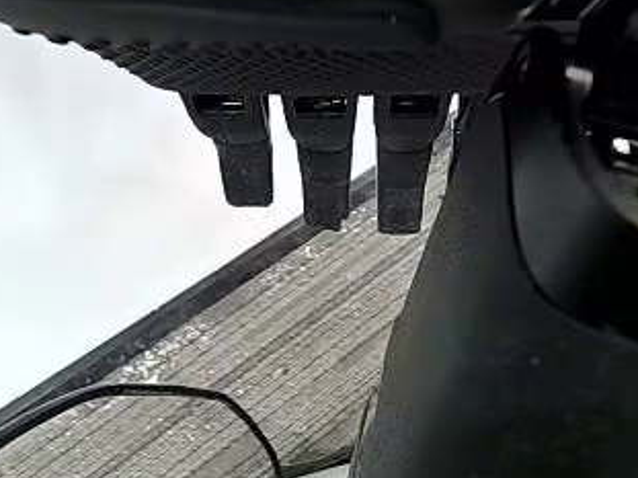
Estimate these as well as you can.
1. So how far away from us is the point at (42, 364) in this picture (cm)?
Approx. 53.4 cm
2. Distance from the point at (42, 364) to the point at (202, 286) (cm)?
Approx. 13.6 cm
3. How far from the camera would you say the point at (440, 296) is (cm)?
Approx. 7.8 cm
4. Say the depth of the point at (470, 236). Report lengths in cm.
Approx. 6.9 cm
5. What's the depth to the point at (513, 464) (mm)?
Approx. 79 mm
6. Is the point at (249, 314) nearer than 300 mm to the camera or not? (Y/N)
N
